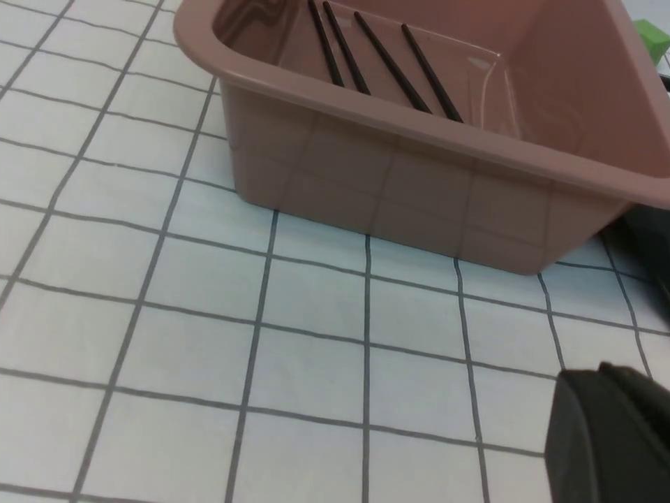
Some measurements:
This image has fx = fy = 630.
The distance between the lens and the tablecloth at pixel x=111, y=279 is 25.7 centimeters.
Seen from the camera, the box at pixel x=431, y=182 lies at a depth of 26.7 centimeters.
Looking through the camera, point x=166, y=246 is about 27.6 centimeters away.
Looking at point x=430, y=218 and point x=624, y=234, the camera sits closer to point x=430, y=218.
The distance from the camera to point x=452, y=306 is 29.5 centimeters.
The camera is separated from point x=359, y=287 by 28.8 centimeters.
In this photo, of point x=599, y=43 and point x=592, y=337, the one closer to the camera is point x=592, y=337.
